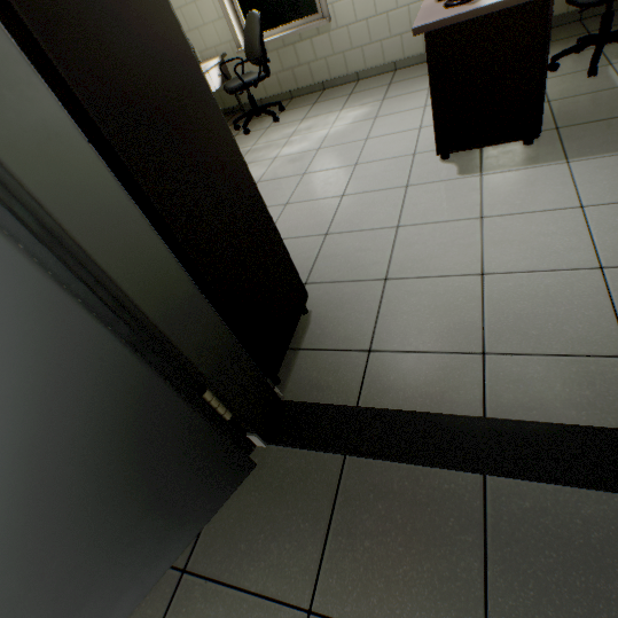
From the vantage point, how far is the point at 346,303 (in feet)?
6.60

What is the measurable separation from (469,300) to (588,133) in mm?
1690

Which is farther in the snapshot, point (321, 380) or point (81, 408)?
point (321, 380)

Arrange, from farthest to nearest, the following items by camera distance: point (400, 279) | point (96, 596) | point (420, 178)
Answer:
point (420, 178)
point (400, 279)
point (96, 596)

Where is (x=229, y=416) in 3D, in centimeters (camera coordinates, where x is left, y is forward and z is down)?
(29, 138, 40)

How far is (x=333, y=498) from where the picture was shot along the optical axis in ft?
4.31

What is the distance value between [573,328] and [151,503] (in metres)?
1.69

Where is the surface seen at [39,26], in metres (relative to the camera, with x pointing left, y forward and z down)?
(0.58, 0.85, -0.61)

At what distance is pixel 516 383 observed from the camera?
1.37 meters

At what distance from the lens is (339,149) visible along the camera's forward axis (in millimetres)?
3535

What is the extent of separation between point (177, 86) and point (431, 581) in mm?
1706

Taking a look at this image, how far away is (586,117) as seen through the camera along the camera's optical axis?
2499mm

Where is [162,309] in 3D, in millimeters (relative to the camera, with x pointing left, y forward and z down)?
(417, 1087, 2)

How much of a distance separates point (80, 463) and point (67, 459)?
4 centimetres

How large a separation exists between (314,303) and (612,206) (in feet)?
5.42

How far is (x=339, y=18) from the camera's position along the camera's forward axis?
179 inches

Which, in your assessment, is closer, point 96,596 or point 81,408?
point 81,408

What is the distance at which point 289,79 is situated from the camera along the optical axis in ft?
17.2

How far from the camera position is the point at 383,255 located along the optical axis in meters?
2.19

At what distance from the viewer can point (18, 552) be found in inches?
37.3

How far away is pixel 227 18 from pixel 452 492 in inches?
234

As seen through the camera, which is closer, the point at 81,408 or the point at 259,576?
the point at 81,408

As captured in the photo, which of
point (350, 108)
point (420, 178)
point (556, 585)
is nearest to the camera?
point (556, 585)
